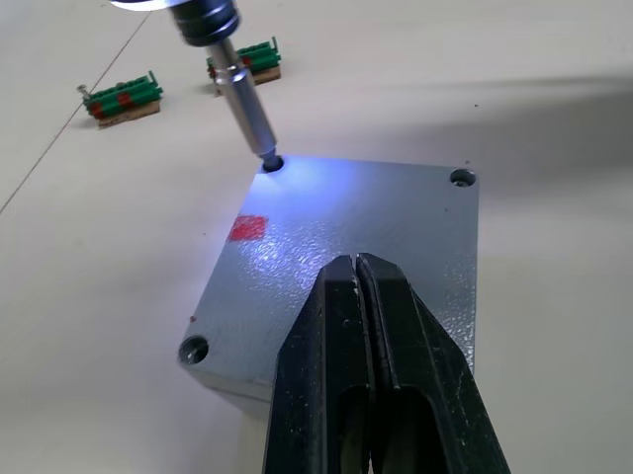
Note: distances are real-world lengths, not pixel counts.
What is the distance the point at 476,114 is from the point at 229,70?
0.161 metres

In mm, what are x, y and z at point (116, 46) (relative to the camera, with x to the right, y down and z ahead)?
(-169, -159, 314)

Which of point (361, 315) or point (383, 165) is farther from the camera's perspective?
point (383, 165)

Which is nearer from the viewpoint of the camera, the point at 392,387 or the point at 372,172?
the point at 392,387

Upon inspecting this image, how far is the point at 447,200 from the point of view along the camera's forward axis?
0.372 ft

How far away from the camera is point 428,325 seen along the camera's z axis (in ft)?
0.228

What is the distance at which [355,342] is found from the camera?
2.55 inches

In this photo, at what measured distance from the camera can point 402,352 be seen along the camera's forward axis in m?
0.062

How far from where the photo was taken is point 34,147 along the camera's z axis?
252 millimetres

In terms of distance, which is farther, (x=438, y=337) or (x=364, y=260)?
(x=364, y=260)

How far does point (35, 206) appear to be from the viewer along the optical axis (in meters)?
0.220

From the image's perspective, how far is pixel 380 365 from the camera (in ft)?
0.205

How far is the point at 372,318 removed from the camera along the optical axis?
72mm

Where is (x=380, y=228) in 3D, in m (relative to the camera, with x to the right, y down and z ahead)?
(0.018, -0.002, 0.111)

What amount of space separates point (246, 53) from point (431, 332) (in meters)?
0.239

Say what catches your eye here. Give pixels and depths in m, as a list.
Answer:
- flat grey lid (385, 222): 0.112 m

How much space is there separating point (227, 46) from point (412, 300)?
72 mm
